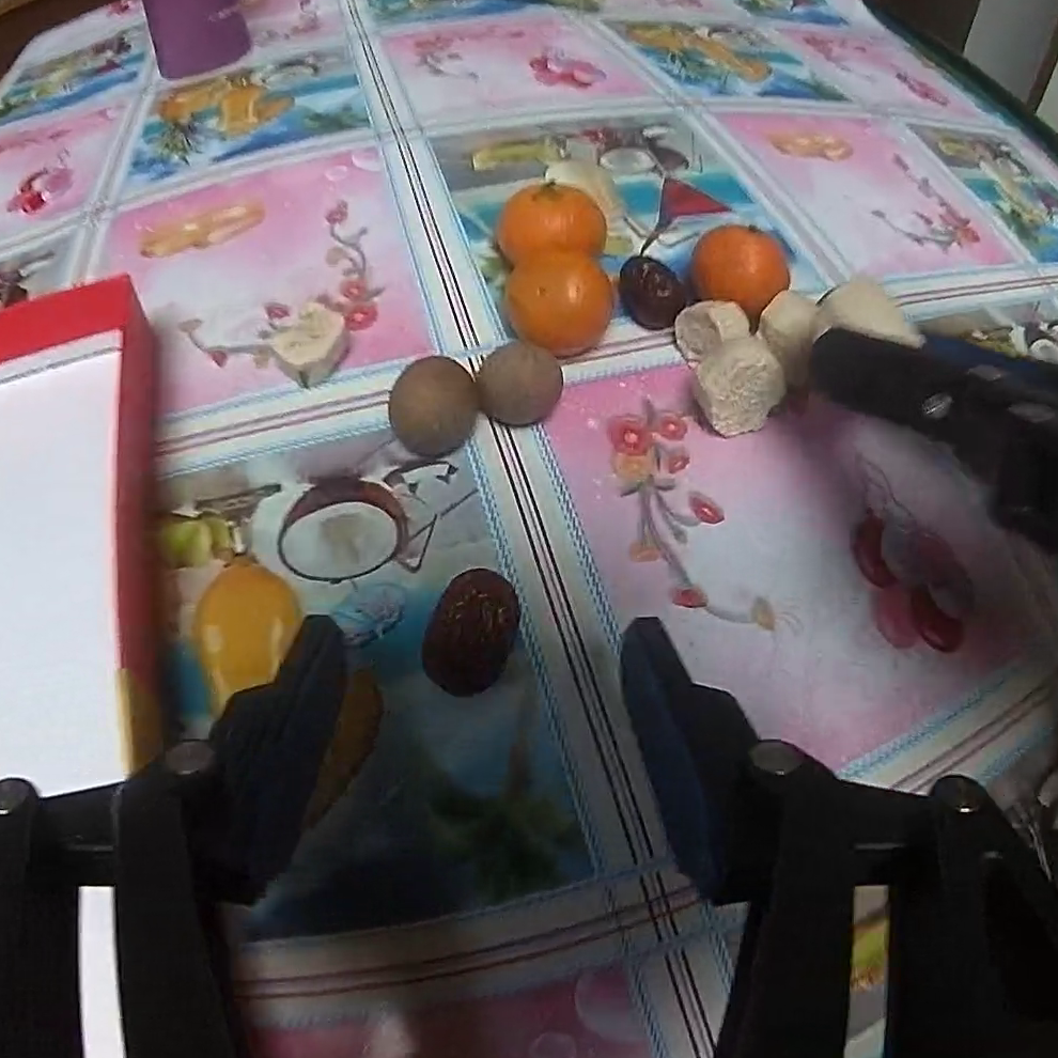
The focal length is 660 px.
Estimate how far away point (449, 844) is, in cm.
12.5
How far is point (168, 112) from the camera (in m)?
0.310
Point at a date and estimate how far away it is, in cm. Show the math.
Position in the image: (470, 629)
Opposite edges: (446, 694), (499, 572)
Apparent size = sqrt((499 - 446)**2 + (694 - 572)**2) = 133 px
Physical size ~ 3.0 cm
Depth = focal length * physical size / apparent size = 660 * 3.0 / 133 = 14.9 cm
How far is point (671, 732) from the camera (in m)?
0.084
